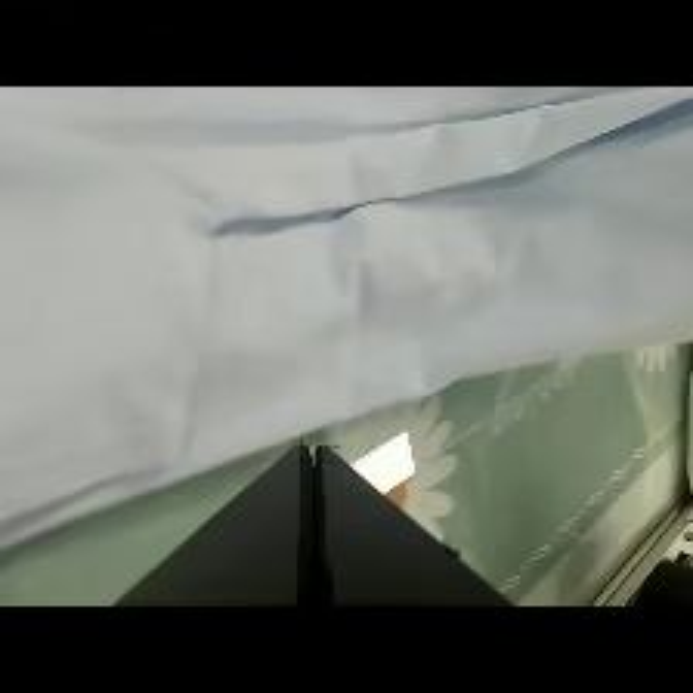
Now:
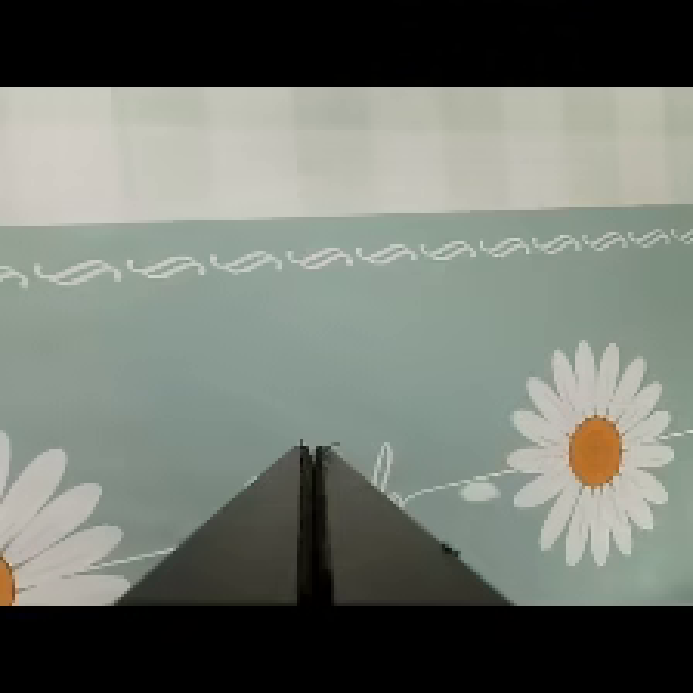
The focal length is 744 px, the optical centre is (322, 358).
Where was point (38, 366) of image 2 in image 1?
out of view
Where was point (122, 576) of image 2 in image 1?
out of view
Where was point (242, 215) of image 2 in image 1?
out of view
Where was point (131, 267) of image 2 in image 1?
out of view
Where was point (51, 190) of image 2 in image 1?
out of view
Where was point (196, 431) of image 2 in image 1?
out of view
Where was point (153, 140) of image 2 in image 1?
out of view
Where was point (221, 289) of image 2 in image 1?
out of view
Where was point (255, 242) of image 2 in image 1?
out of view
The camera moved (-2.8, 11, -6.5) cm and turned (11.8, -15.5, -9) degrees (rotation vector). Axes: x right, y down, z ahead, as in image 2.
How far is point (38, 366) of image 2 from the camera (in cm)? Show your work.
Same point in image 1: out of view, so can't triangulate
Estimated depth ≈ 28.3 cm
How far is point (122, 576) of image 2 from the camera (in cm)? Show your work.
Same point in image 1: out of view, so can't triangulate
Estimated depth ≈ 29.6 cm
